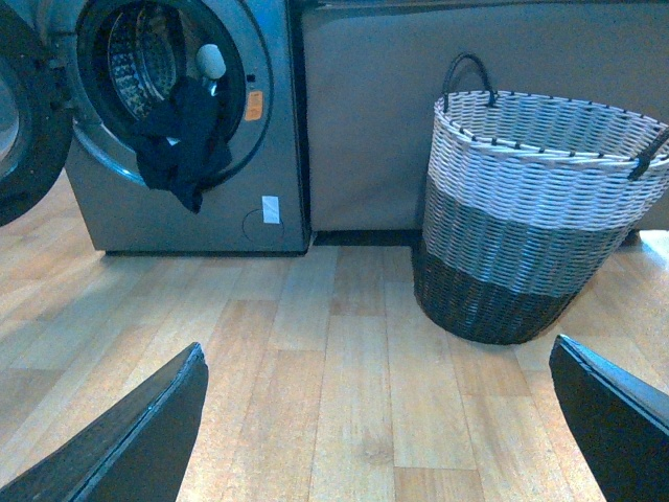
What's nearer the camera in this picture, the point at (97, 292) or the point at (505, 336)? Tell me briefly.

It's the point at (505, 336).

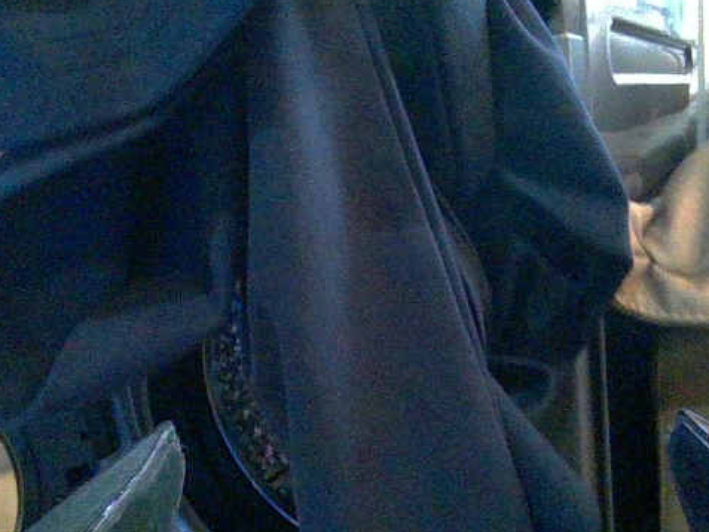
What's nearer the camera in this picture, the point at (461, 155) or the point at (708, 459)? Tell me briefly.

It's the point at (708, 459).

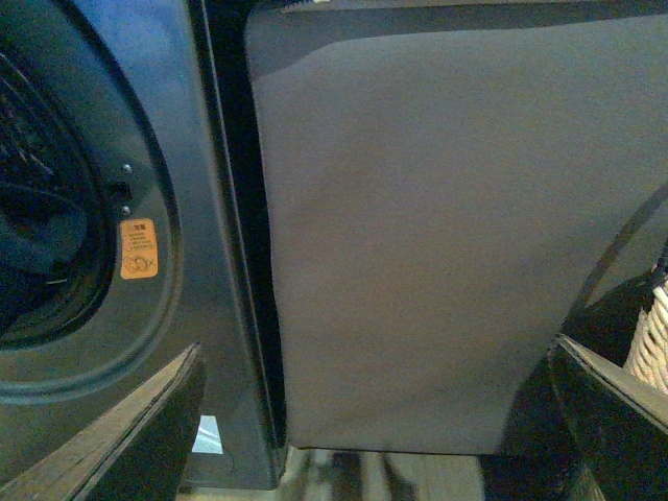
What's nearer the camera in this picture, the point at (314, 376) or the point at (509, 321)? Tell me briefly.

It's the point at (509, 321).

